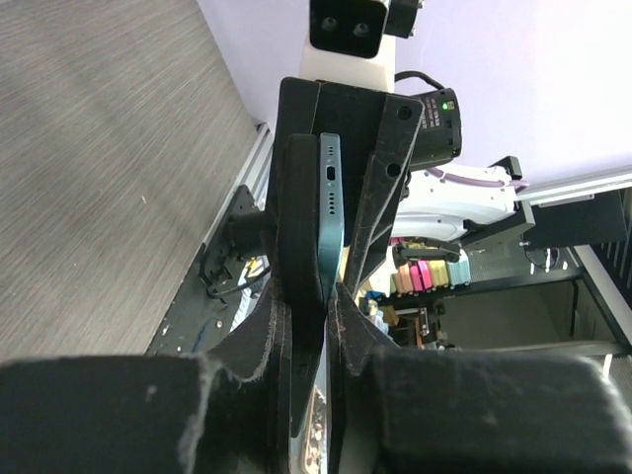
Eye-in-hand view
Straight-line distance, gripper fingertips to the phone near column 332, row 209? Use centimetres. 4.2cm.
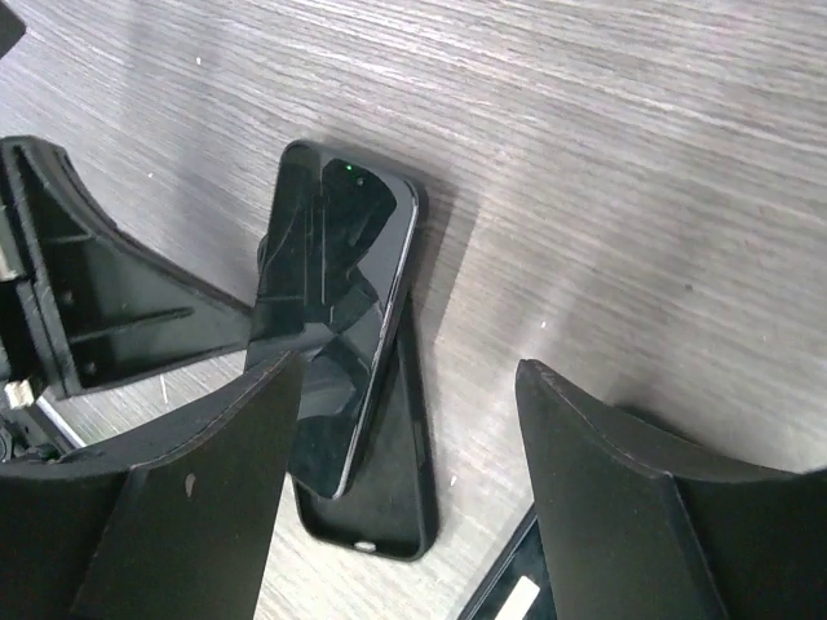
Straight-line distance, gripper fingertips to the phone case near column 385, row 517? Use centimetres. 11.4cm.
